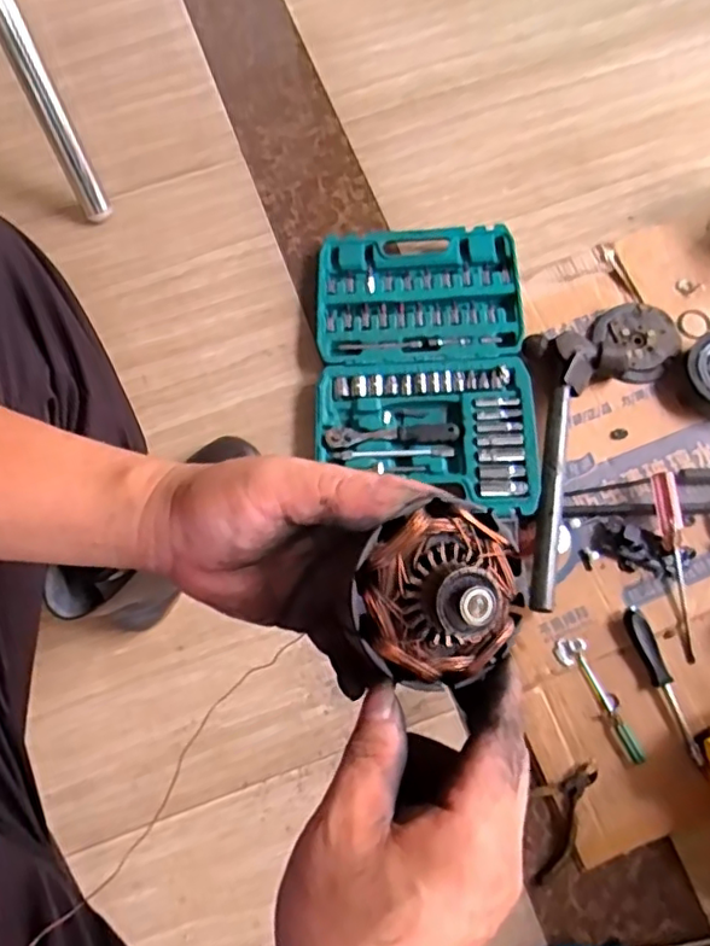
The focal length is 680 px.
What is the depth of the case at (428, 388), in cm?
82.7
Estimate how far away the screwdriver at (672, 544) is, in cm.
70.9
